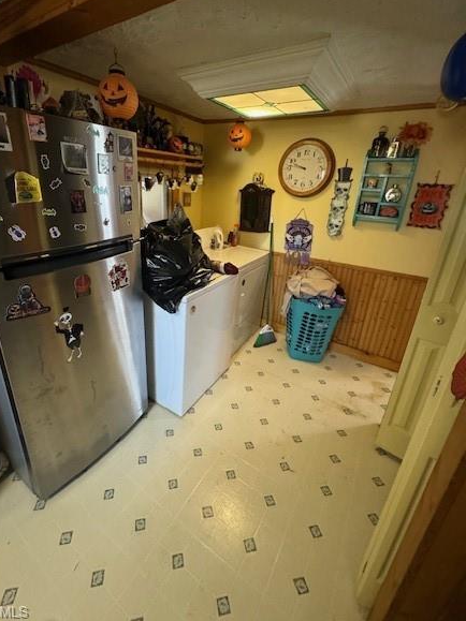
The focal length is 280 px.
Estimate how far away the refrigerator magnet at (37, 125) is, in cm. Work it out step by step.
Edges: (34, 113), (38, 141)
Physical span: about 10.0 cm
Span in the image = sqrt((38 - 34)^2 + (141 - 113)^2) = 28 px
Depth = focal length * physical span / span in the image = 280 * 10.0 / 28 = 100.0 cm
